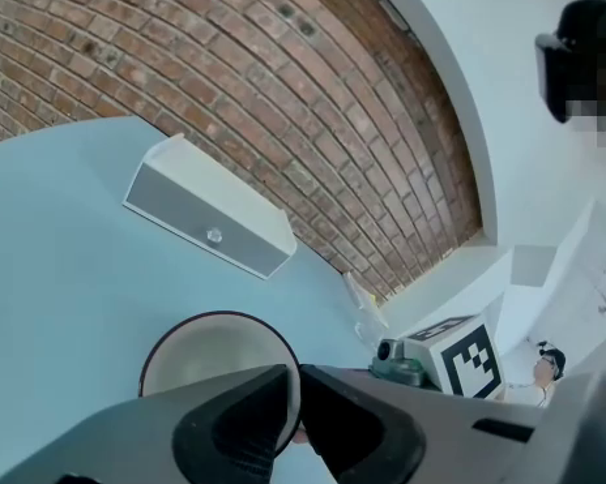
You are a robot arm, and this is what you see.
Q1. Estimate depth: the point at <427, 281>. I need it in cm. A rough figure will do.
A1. around 88 cm

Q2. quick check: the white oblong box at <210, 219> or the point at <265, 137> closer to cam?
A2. the white oblong box at <210, 219>

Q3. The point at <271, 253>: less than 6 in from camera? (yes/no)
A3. no

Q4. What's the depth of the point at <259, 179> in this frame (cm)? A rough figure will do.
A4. around 55 cm

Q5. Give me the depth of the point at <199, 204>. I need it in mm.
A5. around 222 mm

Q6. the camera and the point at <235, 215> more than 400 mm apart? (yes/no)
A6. no

